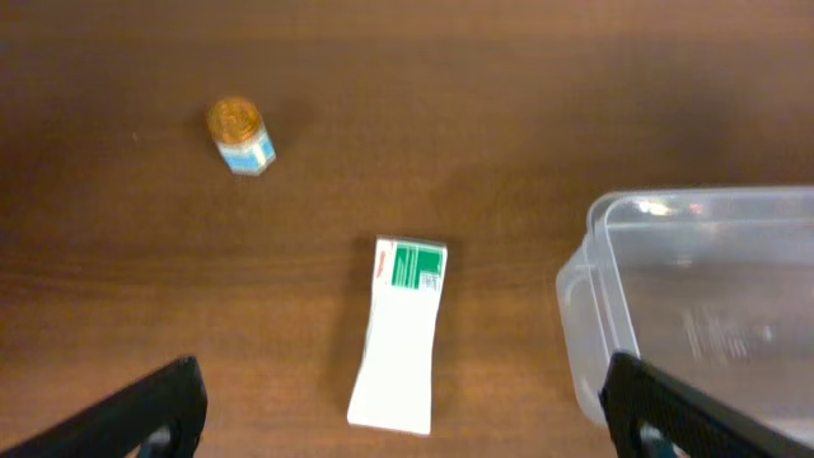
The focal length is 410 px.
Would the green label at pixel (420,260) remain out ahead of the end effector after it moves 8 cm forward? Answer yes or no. yes
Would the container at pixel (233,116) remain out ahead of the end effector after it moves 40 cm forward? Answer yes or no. no
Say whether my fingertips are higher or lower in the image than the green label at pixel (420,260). lower
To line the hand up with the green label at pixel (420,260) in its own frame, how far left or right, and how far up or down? right: 0.8 cm, down: 7.5 cm
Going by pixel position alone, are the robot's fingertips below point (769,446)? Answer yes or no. no
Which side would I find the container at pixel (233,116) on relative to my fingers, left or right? left
